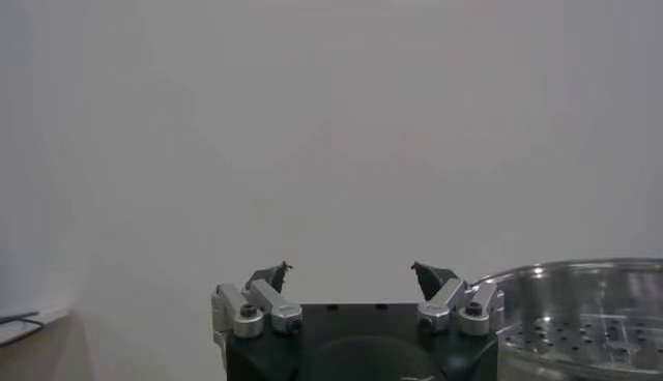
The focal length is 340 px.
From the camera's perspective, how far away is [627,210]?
0.61 metres

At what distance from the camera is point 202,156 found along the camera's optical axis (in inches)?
24.99

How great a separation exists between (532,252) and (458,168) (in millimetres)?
211

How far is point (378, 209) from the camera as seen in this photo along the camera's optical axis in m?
0.63

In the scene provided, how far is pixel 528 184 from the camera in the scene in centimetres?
62.0

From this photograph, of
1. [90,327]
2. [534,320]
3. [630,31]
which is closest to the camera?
[534,320]

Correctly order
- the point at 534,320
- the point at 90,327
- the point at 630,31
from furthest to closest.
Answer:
the point at 90,327 > the point at 630,31 > the point at 534,320

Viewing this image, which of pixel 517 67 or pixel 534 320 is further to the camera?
pixel 517 67

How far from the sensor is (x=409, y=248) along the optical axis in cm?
63.7

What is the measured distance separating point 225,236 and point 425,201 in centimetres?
38.0

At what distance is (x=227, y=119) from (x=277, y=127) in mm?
94

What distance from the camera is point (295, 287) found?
2.126 ft

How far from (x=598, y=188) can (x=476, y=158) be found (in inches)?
8.97

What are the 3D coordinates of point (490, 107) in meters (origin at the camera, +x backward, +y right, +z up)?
(-0.613, 0.284, 0.153)

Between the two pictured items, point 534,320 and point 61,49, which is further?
point 61,49

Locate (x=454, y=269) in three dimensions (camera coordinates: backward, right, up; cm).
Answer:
(-63.8, 22.7, -14.6)

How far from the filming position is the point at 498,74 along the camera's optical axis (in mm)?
608

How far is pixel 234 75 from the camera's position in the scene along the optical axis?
2.050 ft

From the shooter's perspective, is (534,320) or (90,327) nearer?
(534,320)

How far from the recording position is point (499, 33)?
1.970 feet

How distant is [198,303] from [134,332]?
0.461 feet

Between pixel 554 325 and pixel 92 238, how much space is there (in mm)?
776

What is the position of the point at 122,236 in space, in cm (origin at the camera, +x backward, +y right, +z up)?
(-64.5, -40.1, -8.5)
